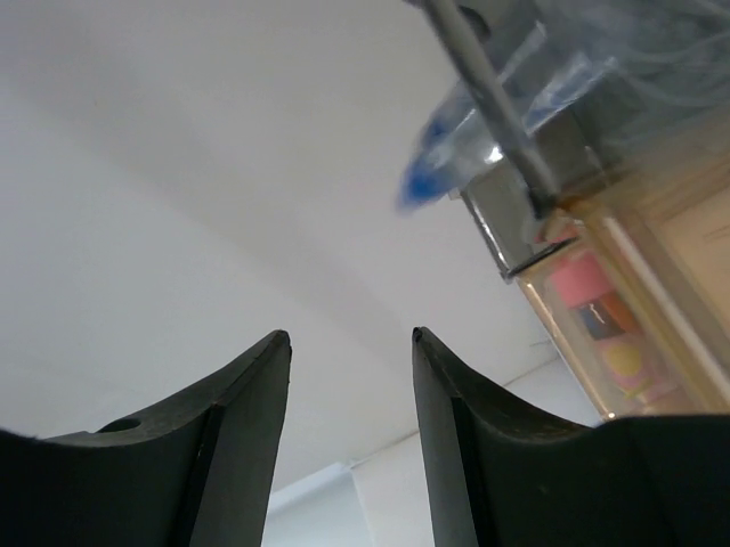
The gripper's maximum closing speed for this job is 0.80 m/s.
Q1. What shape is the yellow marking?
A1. Round

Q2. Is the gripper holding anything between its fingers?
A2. No

Q3. Less than 1.3 inches between the lens and the organizer @ (639, 262)? (Y/N)
A3. N.

Q4. What depth does the camera see the surface at (222, 435) at? (Unit: inches) A rough figure will do. Spell it out.
A4. Three inches.

Q5. Tell me which of the surface at (15, 326) and the surface at (1, 139) is more distant from the lens.
A5. The surface at (15, 326).

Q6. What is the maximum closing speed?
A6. The maximum closing speed is 0.80 m/s.

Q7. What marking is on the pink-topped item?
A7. It has a yellow round spot on a pink background, below dark and orange patches.

